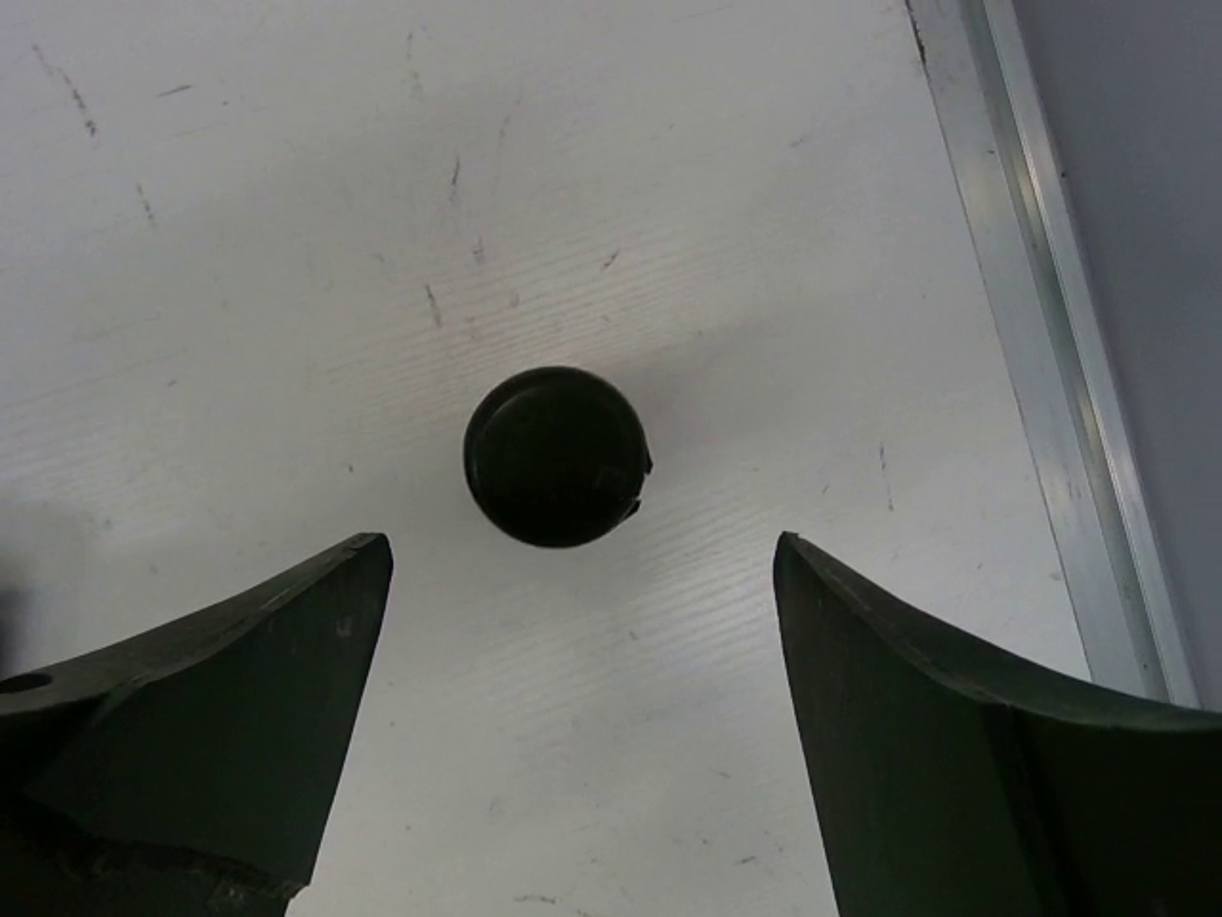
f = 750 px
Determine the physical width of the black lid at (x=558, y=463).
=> approx. 39 millimeters
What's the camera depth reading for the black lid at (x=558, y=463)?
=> approx. 163 millimeters
